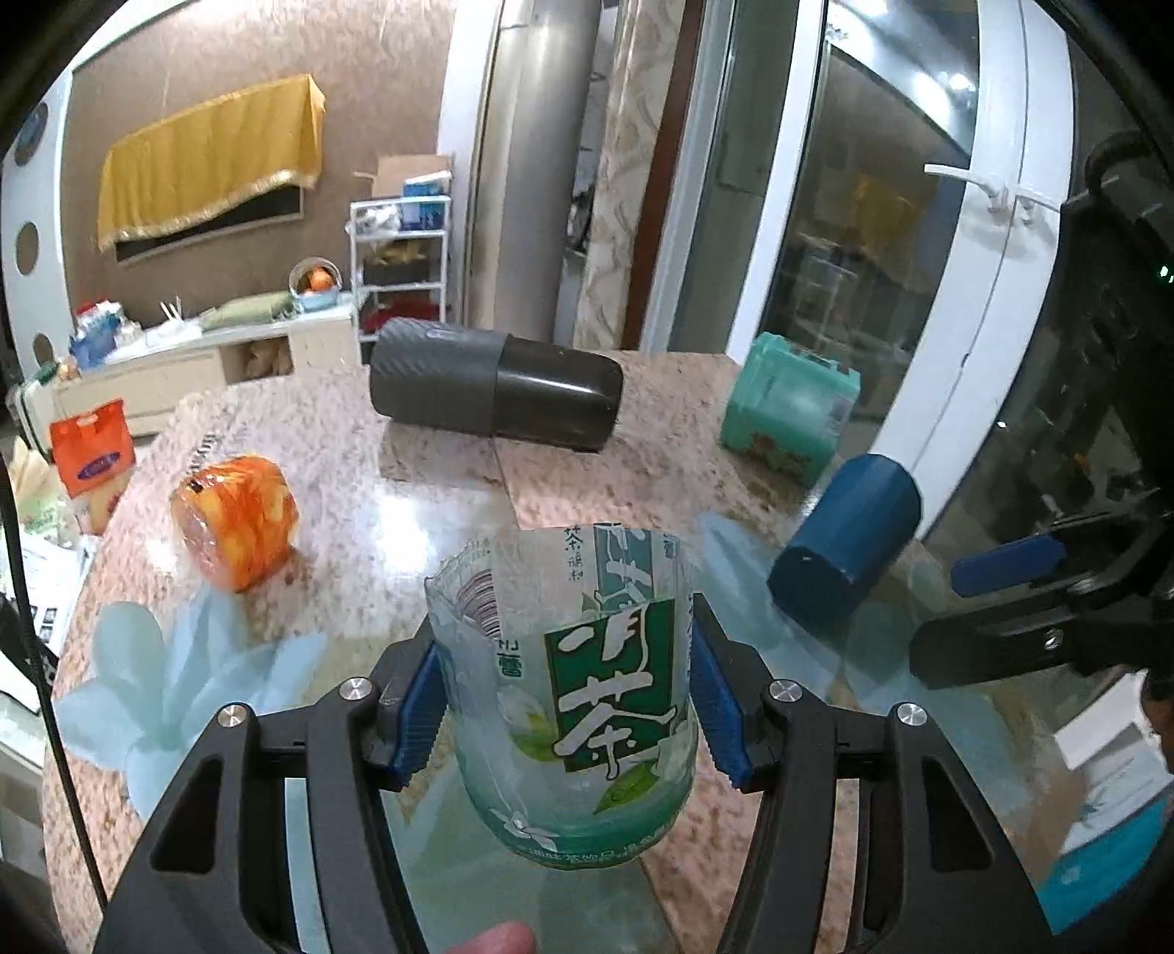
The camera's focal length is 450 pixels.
<question>A hand reaching in from which edge of the photo is more likely to knock the orange patterned cup, right or left?</question>
<answer>left</answer>
<question>Moving the orange patterned cup away from the photo's centre by pushing: which side is the pusher on, right or left?</question>
<answer>right</answer>
